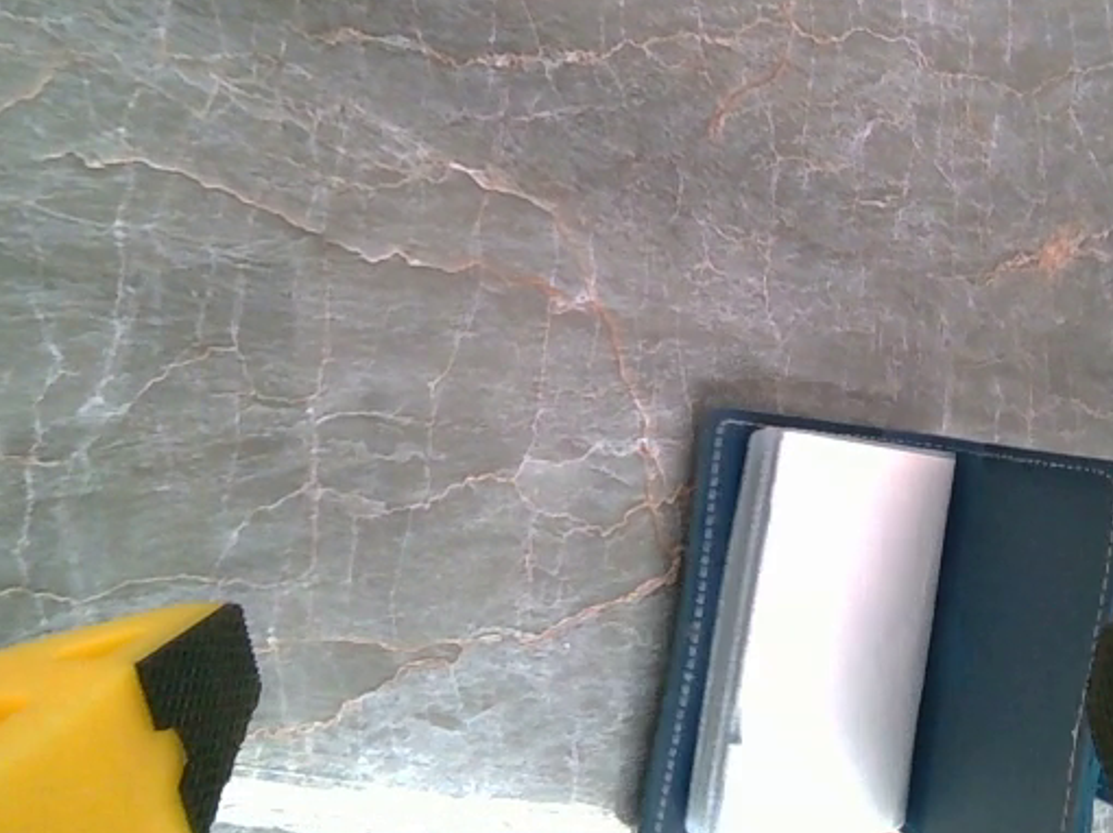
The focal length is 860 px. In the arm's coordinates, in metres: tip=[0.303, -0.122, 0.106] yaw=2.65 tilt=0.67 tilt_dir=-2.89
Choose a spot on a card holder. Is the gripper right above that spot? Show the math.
Card holder: at (1044, 524)
Going straight down, the gripper lands at: (444, 494)
Error right in the image ≈ 0.120 m
Error up in the image ≈ -0.011 m
Image right, in the arm's axes = (cos(yaw), sin(yaw)) = (cos(2.65), sin(2.65)) = (-0.882, 0.472)
Image up, in the arm's axes = (-sin(yaw), cos(yaw)) = (-0.472, -0.882)
Move = error right × image right + error up × image up = 0.120 × (-0.882, 0.472) + (-0.011) × (-0.472, -0.882) = (-0.101, 0.066) m
New position = tip + move = (0.303, -0.122) + (-0.101, 0.066) = (0.202, -0.056) m
Length of the move = √((-0.101)² + 0.066²) = 0.121 m
Lined up (within 0.02 m)? 0.121 ≥ 0.02, so no
